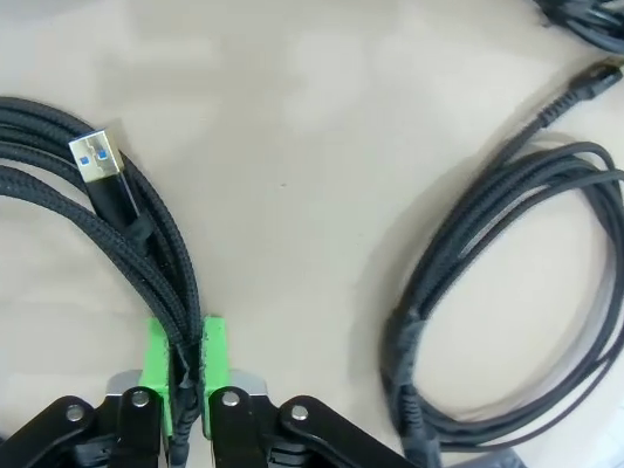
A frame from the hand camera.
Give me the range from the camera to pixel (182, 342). 13.0 cm.
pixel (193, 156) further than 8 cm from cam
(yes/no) Yes.
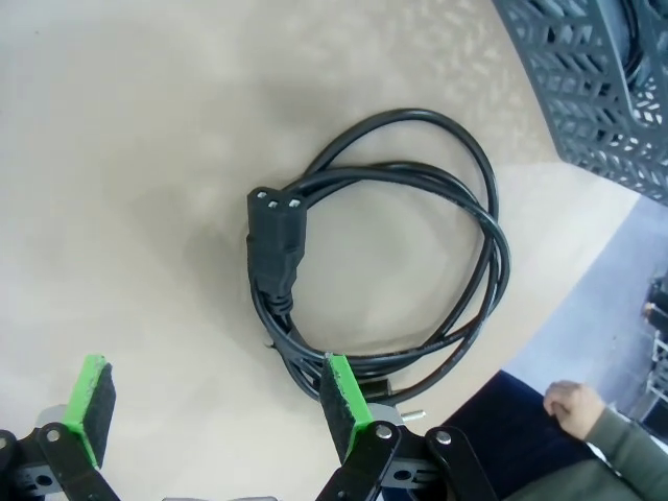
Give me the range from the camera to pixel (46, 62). 11.3 cm.
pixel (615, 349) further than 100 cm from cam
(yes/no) Yes.
